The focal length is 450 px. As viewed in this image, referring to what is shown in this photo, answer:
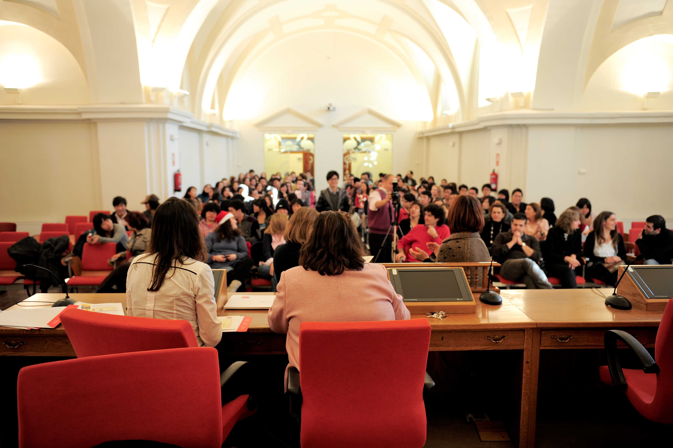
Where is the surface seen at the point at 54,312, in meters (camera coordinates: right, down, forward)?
(-1.91, 0.60, 3.06)

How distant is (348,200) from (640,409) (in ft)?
21.4

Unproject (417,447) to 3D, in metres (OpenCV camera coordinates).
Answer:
(0.38, 1.06, 2.14)

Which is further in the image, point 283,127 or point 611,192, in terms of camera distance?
point 283,127

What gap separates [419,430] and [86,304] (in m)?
2.45

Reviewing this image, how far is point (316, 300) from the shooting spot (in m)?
2.28

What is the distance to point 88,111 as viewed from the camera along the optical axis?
960 cm

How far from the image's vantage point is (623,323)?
2912 mm

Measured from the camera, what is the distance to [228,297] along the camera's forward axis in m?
3.51

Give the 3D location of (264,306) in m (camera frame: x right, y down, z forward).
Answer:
(-0.51, 0.59, 3.22)

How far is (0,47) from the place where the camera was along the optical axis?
10336 millimetres

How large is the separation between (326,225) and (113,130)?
29.3 ft

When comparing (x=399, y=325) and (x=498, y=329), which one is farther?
(x=498, y=329)

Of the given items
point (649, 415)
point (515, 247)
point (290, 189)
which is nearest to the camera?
point (649, 415)

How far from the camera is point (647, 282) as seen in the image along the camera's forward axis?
327 cm

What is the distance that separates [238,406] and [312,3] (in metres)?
15.5

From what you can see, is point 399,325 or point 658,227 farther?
point 658,227

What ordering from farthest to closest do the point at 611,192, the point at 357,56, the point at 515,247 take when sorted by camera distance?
1. the point at 357,56
2. the point at 611,192
3. the point at 515,247

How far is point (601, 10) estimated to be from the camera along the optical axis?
1014 cm

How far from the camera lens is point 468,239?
3.96 m

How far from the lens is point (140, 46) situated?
941cm

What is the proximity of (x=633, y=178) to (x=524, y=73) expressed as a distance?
407 centimetres

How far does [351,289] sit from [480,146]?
1211 centimetres
